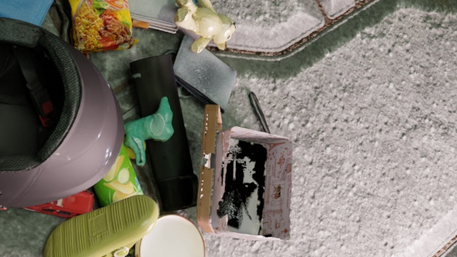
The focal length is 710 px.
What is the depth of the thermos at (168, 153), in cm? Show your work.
Edges: (149, 57), (180, 210)
Actual size parallel to the image plane ~ 24.6 cm
Size in pixels = sqrt((180 - 149)**2 + (210 - 57)**2) = 156 px
Distance from the camera = focal length * actual size / size in pixels = 710 * 24.6 / 156 = 112.0 cm
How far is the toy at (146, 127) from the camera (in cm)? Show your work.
Edges: (125, 146), (172, 113)
Actual size parallel to the image plane ~ 8.8 cm
Size in pixels = sqrt((172 - 125)**2 + (146 - 113)**2) = 57 px
Distance from the camera = focal length * actual size / size in pixels = 710 * 8.8 / 57 = 109.6 cm
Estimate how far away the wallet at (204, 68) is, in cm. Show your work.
Edges: (175, 55), (230, 97)
Actual size parallel to the image plane ~ 11.5 cm
Size in pixels = sqrt((230 - 175)**2 + (97 - 55)**2) = 69 px
Distance from the camera = focal length * actual size / size in pixels = 710 * 11.5 / 69 = 118.3 cm
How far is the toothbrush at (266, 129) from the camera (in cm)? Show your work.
Edges: (249, 91), (288, 171)
Actual size parallel to the image plane ~ 15.6 cm
Size in pixels = sqrt((288 - 249)**2 + (171 - 91)**2) = 89 px
Distance from the camera = focal length * actual size / size in pixels = 710 * 15.6 / 89 = 124.4 cm
